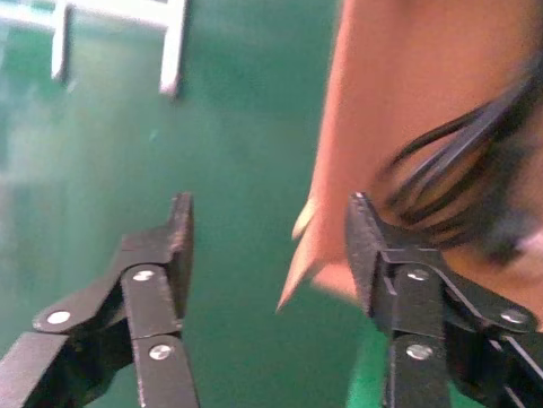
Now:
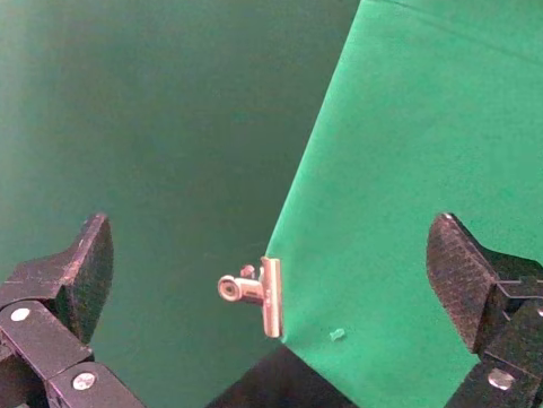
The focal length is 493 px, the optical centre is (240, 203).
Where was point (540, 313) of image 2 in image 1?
on the gripper
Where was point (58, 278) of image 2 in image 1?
on the gripper
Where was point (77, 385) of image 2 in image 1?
on the gripper
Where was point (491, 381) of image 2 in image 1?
on the gripper
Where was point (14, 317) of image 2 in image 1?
on the gripper
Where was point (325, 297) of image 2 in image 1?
out of view
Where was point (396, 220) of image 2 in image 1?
out of view
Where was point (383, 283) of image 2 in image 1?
out of view
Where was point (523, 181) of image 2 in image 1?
out of view
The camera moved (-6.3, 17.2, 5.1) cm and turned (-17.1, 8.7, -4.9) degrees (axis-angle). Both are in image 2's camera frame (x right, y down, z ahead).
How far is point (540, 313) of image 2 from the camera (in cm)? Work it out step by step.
Match in image 1: it moves with the camera, so can't triangulate
Depth by eye ≈ 10.3 cm
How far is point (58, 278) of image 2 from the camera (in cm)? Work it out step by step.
Match in image 1: it moves with the camera, so can't triangulate
Depth by eye ≈ 12.0 cm
